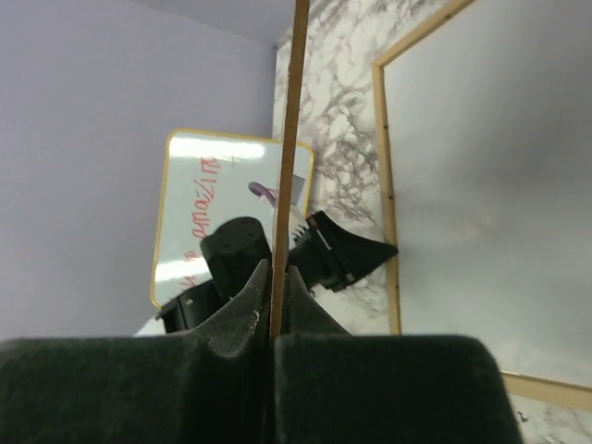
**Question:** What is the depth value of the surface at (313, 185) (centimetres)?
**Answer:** 69.0 centimetres.

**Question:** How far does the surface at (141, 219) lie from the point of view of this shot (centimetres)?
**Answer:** 78.1 centimetres.

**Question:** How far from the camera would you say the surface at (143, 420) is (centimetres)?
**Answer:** 2.9 centimetres.

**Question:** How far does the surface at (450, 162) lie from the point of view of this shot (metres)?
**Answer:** 0.430 metres.

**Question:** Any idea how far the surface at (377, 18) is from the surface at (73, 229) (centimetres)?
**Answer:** 68.3 centimetres.

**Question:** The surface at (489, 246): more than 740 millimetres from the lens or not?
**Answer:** No.

